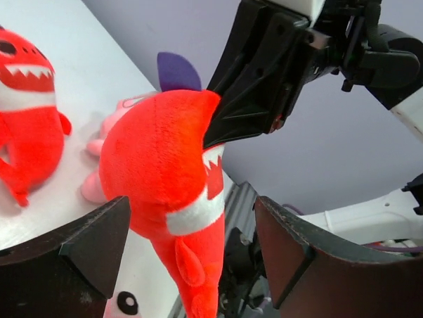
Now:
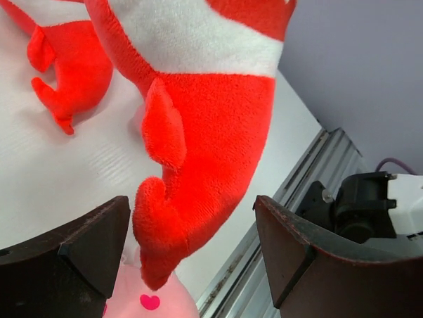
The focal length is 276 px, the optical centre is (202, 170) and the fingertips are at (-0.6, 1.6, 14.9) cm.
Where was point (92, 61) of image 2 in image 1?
[46, 141]
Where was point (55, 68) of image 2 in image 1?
[8, 147]
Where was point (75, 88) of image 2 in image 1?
[32, 165]
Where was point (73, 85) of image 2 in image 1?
[29, 161]
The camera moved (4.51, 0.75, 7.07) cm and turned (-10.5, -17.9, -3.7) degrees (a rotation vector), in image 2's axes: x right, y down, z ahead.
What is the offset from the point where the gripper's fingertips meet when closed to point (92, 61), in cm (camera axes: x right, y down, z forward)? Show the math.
Same point in image 1: (46, 141)
Lens distortion: small
With the camera's turn undone = (46, 141) rotated by (10.5, 17.9, 3.7) degrees = (146, 88)
Disparity in x = 146 - 92 = 54 px
Pixels from centre = 146 - 202 = -56 px
Depth = (focal length * move right - pixels from centre * move ahead) / disparity = (276 * 4.51 - (-56) * 7.07) / 54 = (1244.76 - (-395.92)) / 54 = 1640.68 / 54 = 30.4 cm
Right of the camera: about -12.3 cm
Down from the camera: about -12.1 cm
From the fingertips = (right, down, depth) - fingertips = (-12.3, -12.1, 30.4) - (-0.6, 1.6, 14.9) = (-11.7, -13.7, 15.5) cm
Between the fingers? no
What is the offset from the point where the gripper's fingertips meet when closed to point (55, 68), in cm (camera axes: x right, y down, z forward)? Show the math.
Same point in image 1: (8, 147)
Lens distortion: small
With the camera's turn undone = (8, 147) rotated by (10.5, 17.9, 3.7) degrees = (116, 93)
Disparity in x = 116 - 55 = 61 px
Pixels from centre = 116 - 202 = -86 px
Depth = (focal length * move right - pixels from centre * move ahead) / disparity = (276 * 4.51 - (-86) * 7.07) / 61 = (1244.76 - (-608.02)) / 61 = 1852.78 / 61 = 30.4 cm
Right of the camera: about -16.5 cm
Down from the camera: about -11.4 cm
From the fingertips = (right, down, depth) - fingertips = (-16.5, -11.4, 30.4) - (-0.6, 1.6, 14.9) = (-15.9, -13.0, 15.5) cm
Between the fingers? no
